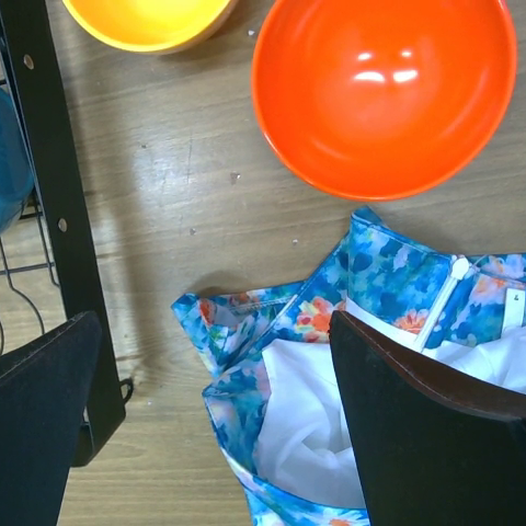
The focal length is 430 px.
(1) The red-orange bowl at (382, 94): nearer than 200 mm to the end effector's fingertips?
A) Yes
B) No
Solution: A
